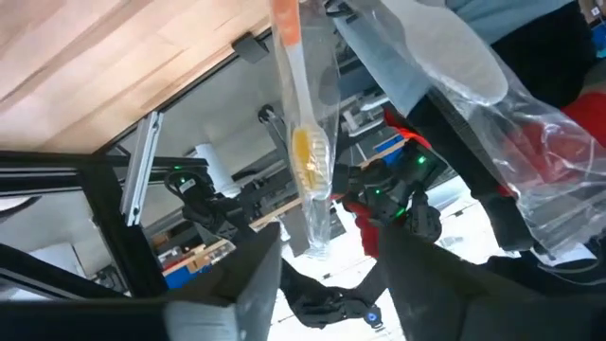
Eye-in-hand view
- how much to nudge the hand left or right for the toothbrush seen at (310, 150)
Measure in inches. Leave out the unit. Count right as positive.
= -0.3
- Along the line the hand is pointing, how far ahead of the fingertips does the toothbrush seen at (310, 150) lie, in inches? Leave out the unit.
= 0.7
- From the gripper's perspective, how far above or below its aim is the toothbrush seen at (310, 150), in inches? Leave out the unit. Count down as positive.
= -0.9
